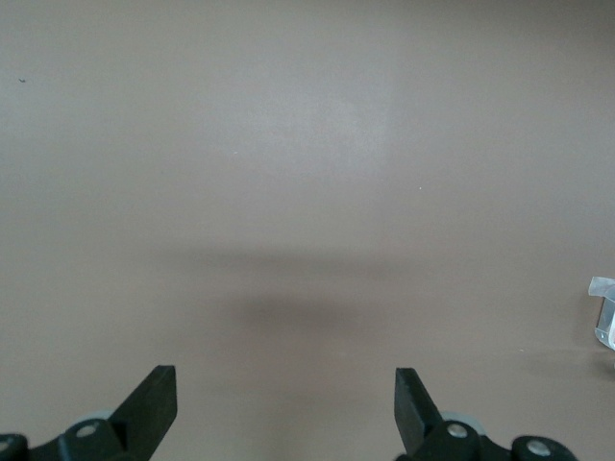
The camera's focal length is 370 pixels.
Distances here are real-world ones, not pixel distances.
Please estimate how far point (x=408, y=170) lies from point (x=505, y=222).
approximately 6.6 in

what is distance of point (x=408, y=170) to the camera
approximately 21.3 in

Distance, point (x=78, y=192) to point (x=427, y=109)?
approximately 20.5 in

Estimate depth: point (x=427, y=109).
approximately 20.8 in

What's the distance from my viewpoint to point (x=43, y=48)?
approximately 20.1 in

Guess how far point (x=78, y=192) is from the lens.
approximately 21.4 in

